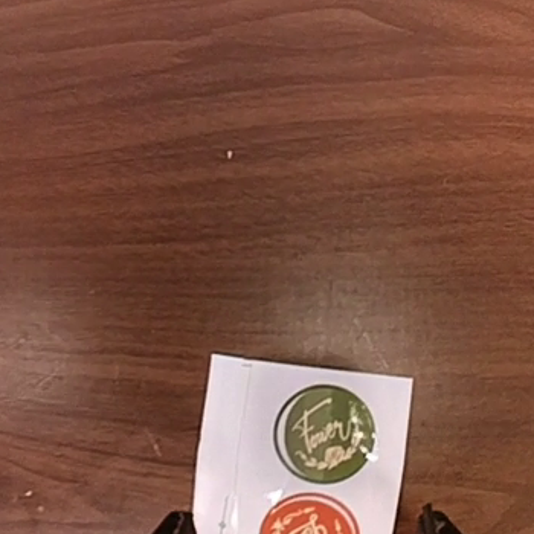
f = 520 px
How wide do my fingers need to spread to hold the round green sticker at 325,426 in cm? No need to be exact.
3
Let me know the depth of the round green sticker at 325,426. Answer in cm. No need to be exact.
16
